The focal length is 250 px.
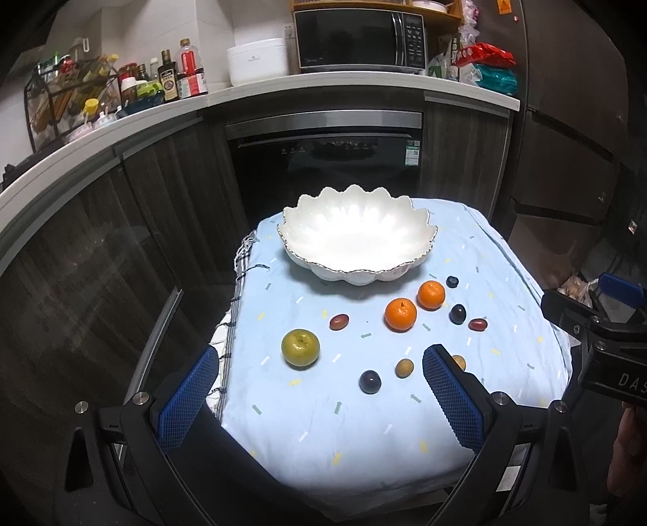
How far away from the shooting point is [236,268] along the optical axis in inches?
18.55

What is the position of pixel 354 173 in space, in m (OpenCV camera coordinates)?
(0.105, -0.316, 0.716)

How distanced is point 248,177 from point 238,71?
44.9 centimetres

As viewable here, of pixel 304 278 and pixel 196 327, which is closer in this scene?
pixel 304 278

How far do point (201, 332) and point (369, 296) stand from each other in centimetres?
47.1

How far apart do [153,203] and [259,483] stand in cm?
51.1

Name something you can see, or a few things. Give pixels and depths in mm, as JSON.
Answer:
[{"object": "empty white scalloped bowl", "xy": [398, 218], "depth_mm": 491}, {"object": "blueberry", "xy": [452, 282], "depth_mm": 375}, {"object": "green apple", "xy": [300, 347], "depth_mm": 284}, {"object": "light blue cloth", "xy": [323, 436], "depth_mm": 235}]

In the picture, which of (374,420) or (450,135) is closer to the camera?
(374,420)

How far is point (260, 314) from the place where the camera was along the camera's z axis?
0.370 m

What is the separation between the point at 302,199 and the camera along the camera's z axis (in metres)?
0.499

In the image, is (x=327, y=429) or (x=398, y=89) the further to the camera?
(x=398, y=89)

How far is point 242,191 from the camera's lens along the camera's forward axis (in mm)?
770

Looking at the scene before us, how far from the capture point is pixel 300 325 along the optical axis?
0.355 meters

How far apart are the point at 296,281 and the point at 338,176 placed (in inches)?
17.74

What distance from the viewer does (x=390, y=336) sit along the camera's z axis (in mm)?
329

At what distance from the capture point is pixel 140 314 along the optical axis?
37.9 centimetres

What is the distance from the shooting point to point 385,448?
0.216 metres

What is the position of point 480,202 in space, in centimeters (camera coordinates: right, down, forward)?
(58.1, -26.6, 72.9)
